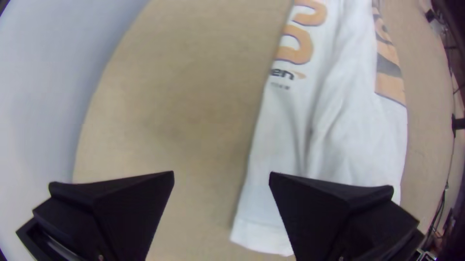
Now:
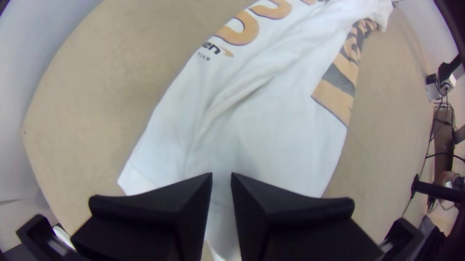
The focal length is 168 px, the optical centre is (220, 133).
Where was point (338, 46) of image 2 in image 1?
[373, 33]
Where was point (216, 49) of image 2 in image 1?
[289, 74]
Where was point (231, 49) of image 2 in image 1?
[301, 70]
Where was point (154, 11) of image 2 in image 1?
[188, 47]
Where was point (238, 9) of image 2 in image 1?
[276, 21]
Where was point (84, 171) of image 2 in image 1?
[177, 238]
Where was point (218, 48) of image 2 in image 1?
[290, 72]
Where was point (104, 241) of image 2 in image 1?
on the gripper
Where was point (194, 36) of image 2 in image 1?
[253, 64]
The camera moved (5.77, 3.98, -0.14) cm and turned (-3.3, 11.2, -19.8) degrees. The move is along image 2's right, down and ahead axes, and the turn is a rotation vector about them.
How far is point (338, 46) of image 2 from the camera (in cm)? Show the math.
Same point in image 1: (373, 33)
Lens distortion: too large to triangulate
Depth: about 14.8 cm
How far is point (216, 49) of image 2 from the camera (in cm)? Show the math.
Same point in image 1: (289, 74)
Lens distortion: too large to triangulate
Depth: about 15.7 cm
